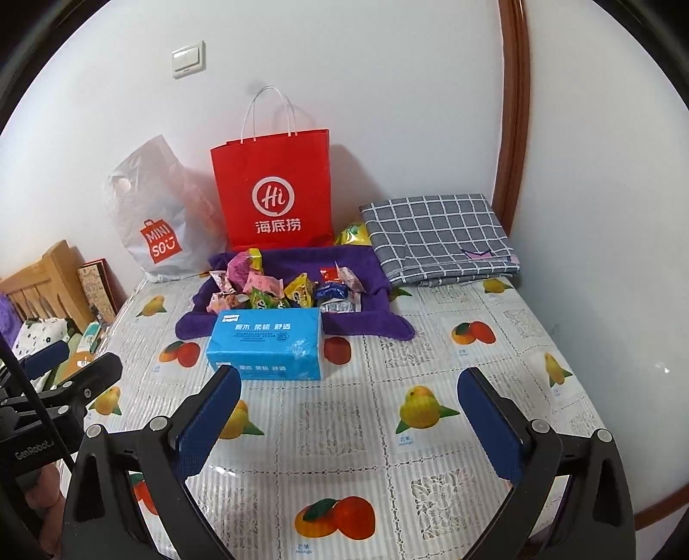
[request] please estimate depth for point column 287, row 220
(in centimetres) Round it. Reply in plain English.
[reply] From the viewpoint of this photo, point column 287, row 220 is 51 cm away.
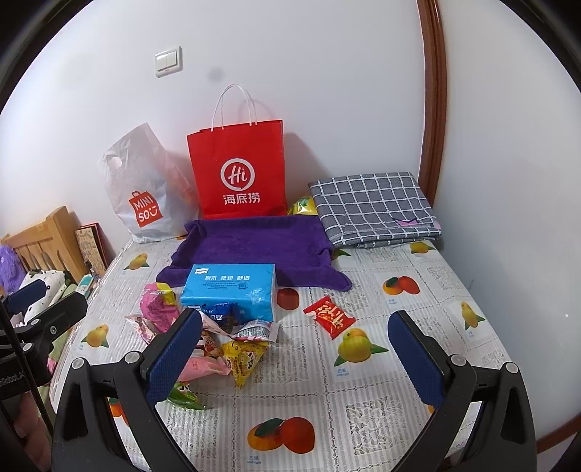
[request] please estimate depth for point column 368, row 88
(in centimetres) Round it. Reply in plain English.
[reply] From the viewpoint of this photo, point column 368, row 88 is 50 cm away.
